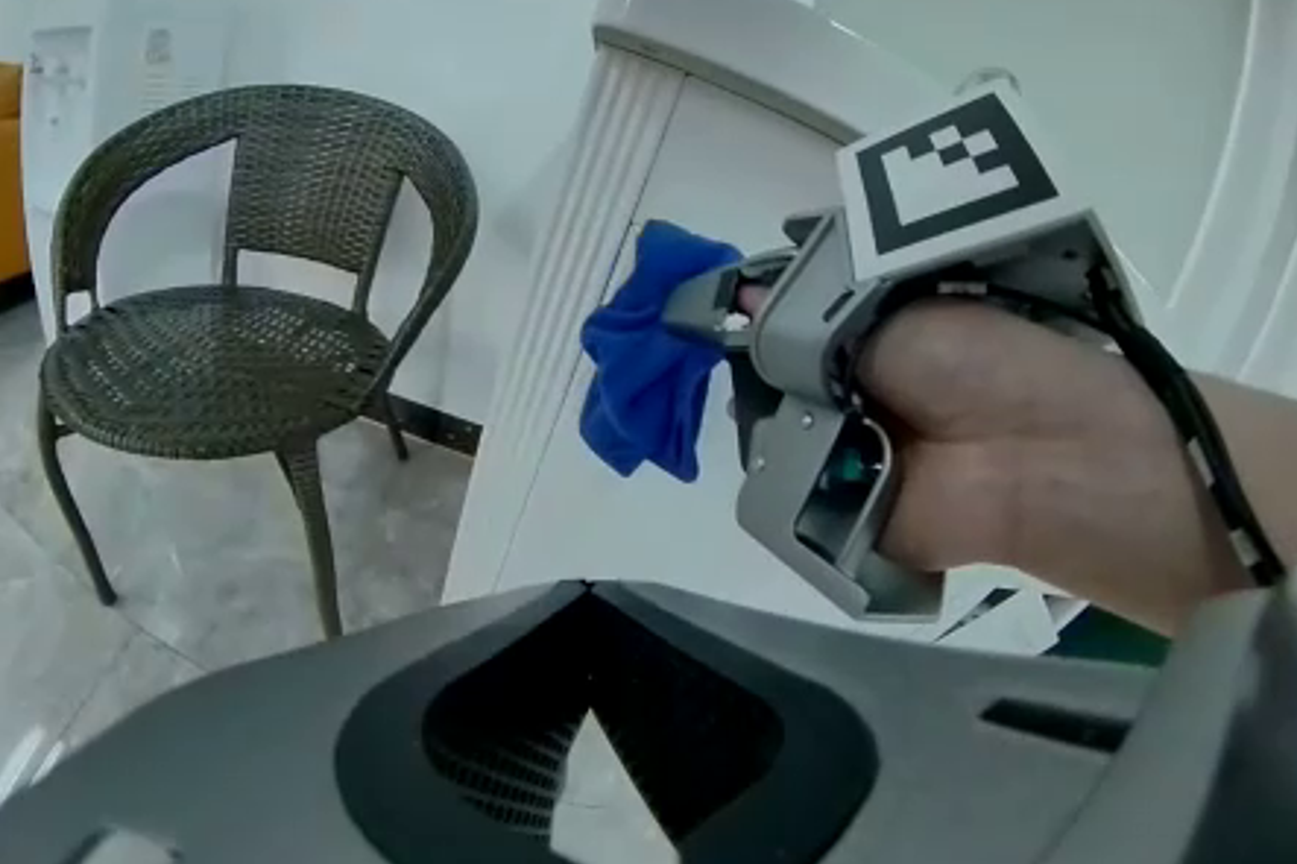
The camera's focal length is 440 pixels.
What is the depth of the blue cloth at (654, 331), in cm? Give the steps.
Real size ≈ 15.4 cm
Endpoints: (625, 475), (676, 226)
Apparent size = sqrt((676 - 625)^2 + (475 - 226)^2) = 254 px
Depth = focal length * real size / apparent size = 440 * 15.4 / 254 = 26.7 cm
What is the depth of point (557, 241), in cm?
27.0
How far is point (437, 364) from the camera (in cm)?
88.0
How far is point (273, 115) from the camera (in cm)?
53.7
